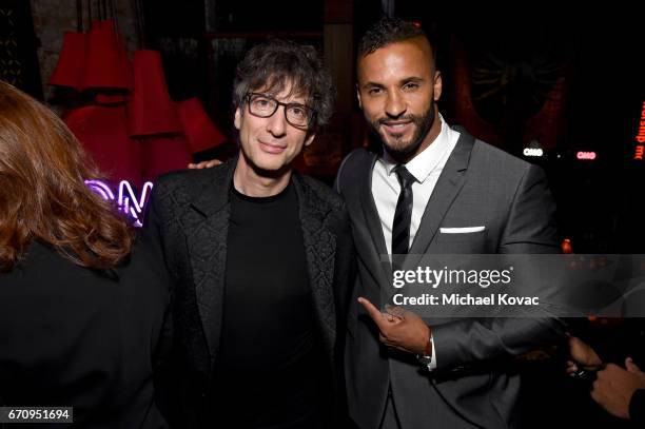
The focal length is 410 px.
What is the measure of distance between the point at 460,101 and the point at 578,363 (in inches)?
342

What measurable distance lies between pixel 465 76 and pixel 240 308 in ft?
31.1

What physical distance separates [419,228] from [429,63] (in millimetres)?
753

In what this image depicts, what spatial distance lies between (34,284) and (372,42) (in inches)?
60.4

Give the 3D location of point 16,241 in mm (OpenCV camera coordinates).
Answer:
(-733, 66, 994)

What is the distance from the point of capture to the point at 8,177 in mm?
1028

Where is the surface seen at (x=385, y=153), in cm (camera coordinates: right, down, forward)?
(30, -29, 195)

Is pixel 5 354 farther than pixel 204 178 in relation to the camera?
No

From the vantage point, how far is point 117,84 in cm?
290

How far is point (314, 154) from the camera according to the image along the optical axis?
6047 mm

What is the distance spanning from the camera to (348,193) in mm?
2068

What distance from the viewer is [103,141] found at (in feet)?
10.5

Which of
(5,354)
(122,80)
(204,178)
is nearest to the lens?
(5,354)

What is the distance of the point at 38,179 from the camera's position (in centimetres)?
106

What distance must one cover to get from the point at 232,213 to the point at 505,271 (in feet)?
3.83

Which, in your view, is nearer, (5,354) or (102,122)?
(5,354)

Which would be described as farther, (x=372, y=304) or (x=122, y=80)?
(x=122, y=80)

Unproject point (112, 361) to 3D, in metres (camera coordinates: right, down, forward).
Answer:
(-0.54, 0.38, 1.08)

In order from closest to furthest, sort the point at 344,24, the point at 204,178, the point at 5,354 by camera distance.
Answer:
the point at 5,354
the point at 204,178
the point at 344,24

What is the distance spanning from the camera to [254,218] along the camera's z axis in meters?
1.84

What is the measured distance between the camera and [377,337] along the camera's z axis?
184 cm

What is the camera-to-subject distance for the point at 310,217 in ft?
6.19

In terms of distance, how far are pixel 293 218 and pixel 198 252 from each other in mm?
443
